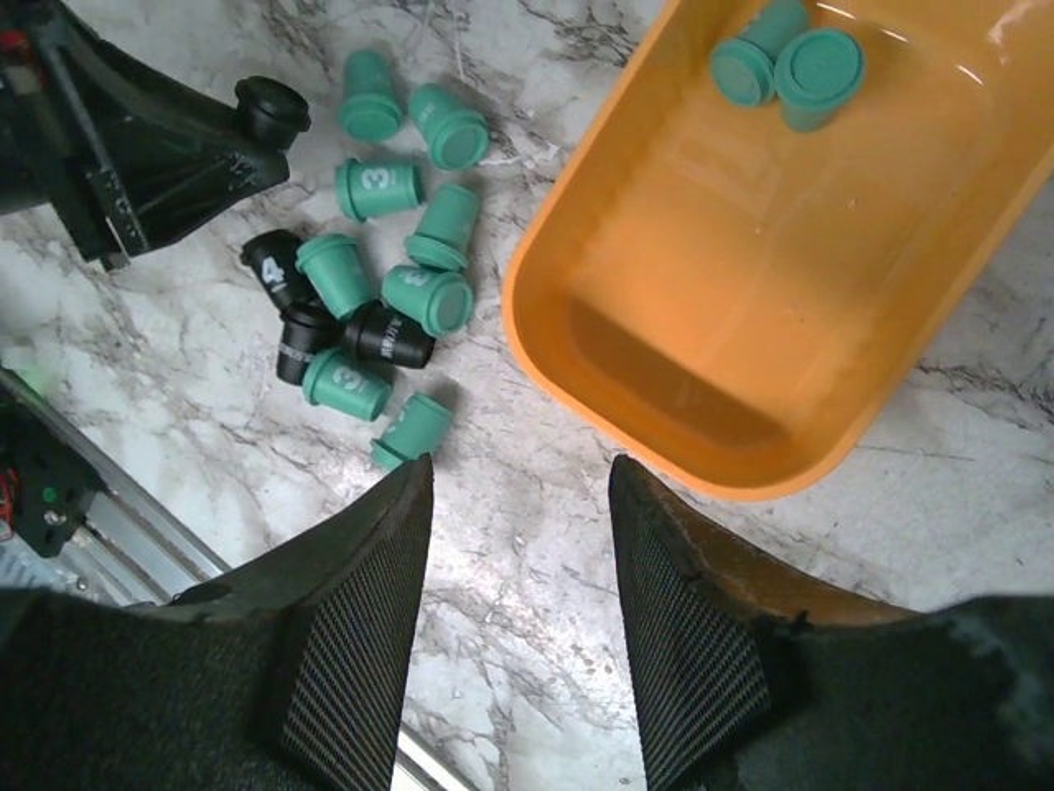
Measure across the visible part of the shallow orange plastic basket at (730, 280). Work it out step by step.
True span ≈ 16.3 cm
Edge pixels: (624, 73), (953, 304)
Span in pixels = √((953 - 624)² + (304 - 73)²) = 402 px
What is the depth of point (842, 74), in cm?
27.5
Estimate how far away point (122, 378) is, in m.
0.43
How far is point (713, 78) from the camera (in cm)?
31.4
